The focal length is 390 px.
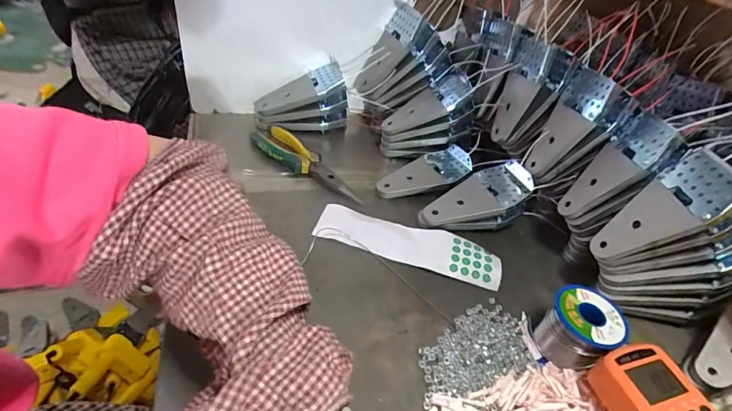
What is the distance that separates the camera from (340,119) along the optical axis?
0.613 meters

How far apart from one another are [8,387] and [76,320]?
104.7 centimetres

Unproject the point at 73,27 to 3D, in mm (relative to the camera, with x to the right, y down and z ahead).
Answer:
(-704, -428, 937)

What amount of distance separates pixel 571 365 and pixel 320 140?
0.439m

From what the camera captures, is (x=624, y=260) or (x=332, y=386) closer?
(x=332, y=386)

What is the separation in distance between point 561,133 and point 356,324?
0.337 meters

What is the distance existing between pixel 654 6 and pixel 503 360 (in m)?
0.508

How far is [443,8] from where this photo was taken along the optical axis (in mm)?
567

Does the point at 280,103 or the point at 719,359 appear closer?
the point at 719,359

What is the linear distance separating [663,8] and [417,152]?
37.6 centimetres

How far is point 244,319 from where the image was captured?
0.676 feet

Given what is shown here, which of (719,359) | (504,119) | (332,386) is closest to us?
(332,386)

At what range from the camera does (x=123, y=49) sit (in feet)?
3.155

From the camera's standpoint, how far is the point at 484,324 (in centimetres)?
40.5

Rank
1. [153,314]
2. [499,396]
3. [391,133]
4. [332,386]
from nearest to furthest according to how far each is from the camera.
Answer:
[332,386]
[499,396]
[391,133]
[153,314]

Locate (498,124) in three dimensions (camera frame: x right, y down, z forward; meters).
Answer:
(0.184, -0.113, 0.542)

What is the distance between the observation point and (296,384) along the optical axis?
0.603 ft

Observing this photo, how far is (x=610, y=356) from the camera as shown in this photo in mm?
330

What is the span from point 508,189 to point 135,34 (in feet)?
3.280

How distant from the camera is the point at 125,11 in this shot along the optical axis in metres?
0.927

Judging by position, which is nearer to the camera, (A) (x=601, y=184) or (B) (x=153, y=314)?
(A) (x=601, y=184)

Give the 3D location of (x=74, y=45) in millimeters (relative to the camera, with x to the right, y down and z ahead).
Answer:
(-732, -403, 980)

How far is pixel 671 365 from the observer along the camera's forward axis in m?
0.331
